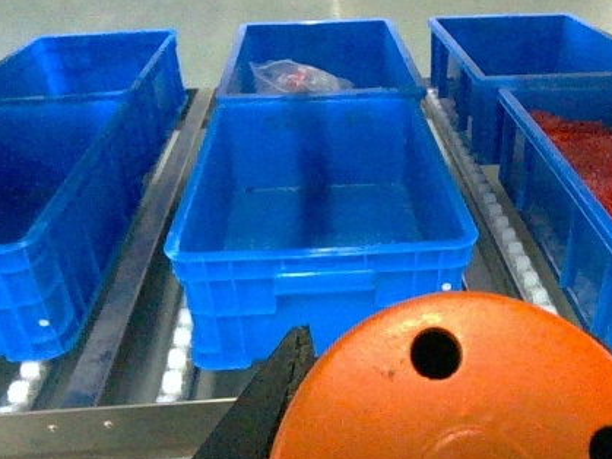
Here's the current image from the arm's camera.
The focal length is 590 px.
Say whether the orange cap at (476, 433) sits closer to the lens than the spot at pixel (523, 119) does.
yes
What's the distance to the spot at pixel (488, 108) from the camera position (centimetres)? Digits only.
100.6
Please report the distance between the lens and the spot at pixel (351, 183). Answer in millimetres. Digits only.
1012
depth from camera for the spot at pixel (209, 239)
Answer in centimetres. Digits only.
78.8
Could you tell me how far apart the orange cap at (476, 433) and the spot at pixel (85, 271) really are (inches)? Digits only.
30.2
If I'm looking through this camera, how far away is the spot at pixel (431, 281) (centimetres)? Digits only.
61.5
